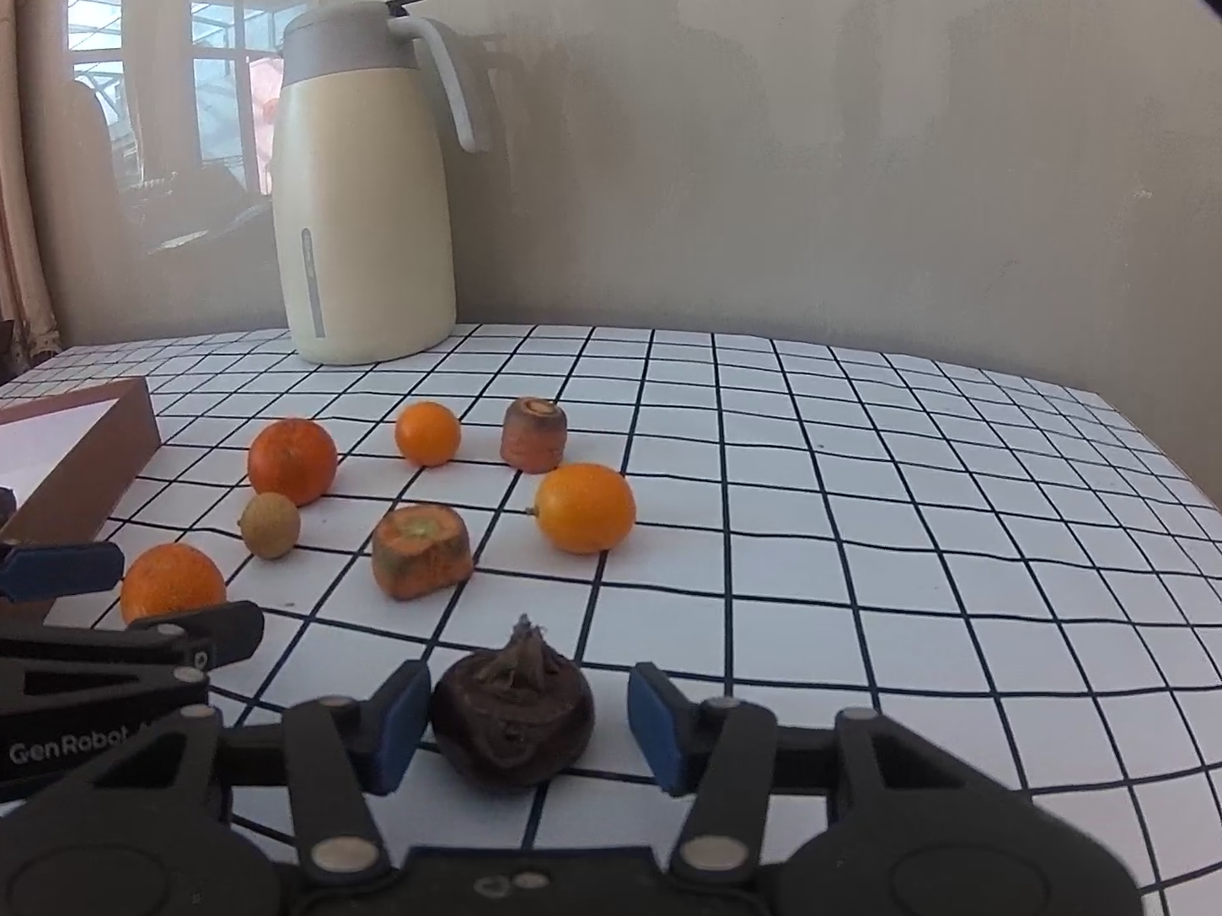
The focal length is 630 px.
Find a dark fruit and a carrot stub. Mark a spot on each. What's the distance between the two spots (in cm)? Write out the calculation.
Dark fruit: at (512, 716), depth ~ 12.8 cm
Carrot stub: at (419, 549), depth ~ 20.8 cm
Offset across the image ~ 4.7 cm
Depth offset = 20.8 - 12.8 = 8.0 cm
Straight-line distance = sqrt(offset across the image**2 + depth offset**2) = sqrt(4.7**2 + 8.0**2) = 9.3 cm
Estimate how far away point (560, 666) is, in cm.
13.8
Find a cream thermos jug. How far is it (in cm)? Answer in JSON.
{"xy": [358, 168], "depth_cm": 36.1}
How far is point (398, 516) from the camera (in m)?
0.22
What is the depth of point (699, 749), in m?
0.09
